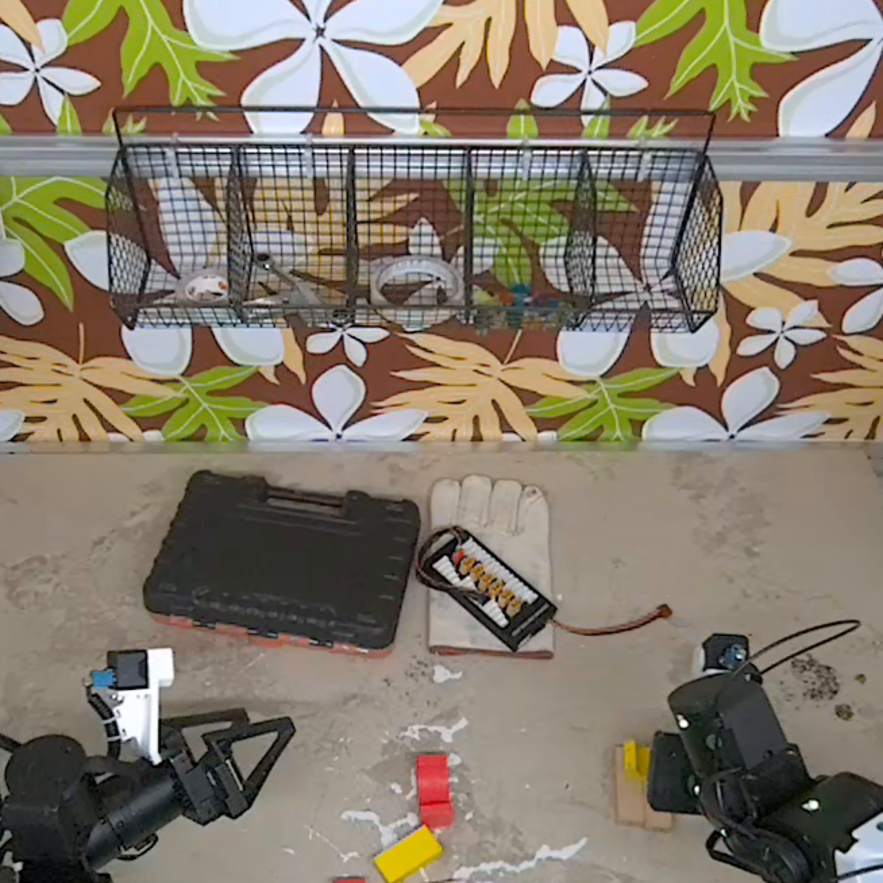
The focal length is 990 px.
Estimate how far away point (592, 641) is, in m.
1.061
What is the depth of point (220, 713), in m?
0.873
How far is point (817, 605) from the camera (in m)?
1.086
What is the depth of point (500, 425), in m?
1.256
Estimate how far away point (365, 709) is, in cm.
100.0
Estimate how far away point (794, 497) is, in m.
1.195
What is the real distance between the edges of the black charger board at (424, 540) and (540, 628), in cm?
16.0
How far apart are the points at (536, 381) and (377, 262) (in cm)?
26.9
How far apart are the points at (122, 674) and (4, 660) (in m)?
0.337
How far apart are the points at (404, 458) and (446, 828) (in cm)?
48.0
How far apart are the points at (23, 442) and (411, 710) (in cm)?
63.0
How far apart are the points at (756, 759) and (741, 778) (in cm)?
1.7
